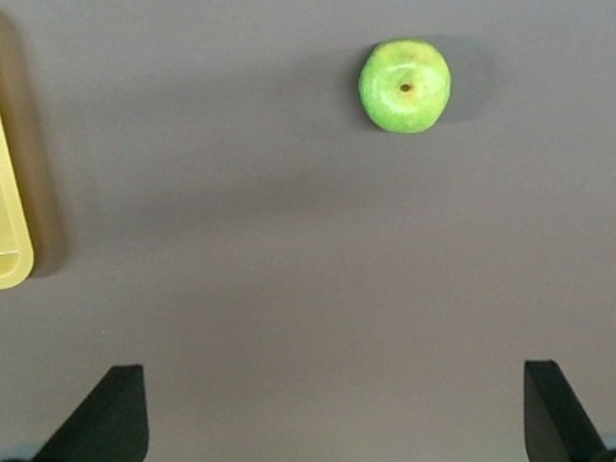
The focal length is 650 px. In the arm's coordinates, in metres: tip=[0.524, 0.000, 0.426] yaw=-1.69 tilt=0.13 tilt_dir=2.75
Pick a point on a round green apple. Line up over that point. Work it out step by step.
Round green apple: pixel (404, 78)
Where the gripper would land: (374, 107)
Offset right in the image ≈ 0.023 m
Offset up in the image ≈ 0.023 m
Image right, in the arm's axes = (cos(yaw), sin(yaw)) = (cos(-1.69), sin(-1.69)) = (-0.119, -0.993)
Image up, in the arm's axes = (-sin(yaw), cos(yaw)) = (0.993, -0.119)
Move = offset right × image right + offset up × image up = 0.023 × (-0.119, -0.993) + 0.023 × (0.993, -0.119) = (0.020, -0.026) m
New position = tip + move = (0.524, 0.000) + (0.020, -0.026) = (0.544, -0.026) m
Distance to move = √(0.020² + (-0.026)²) = 0.033 m
Already lined up (within 0.02 m)? 0.033 ≥ 0.02, so no
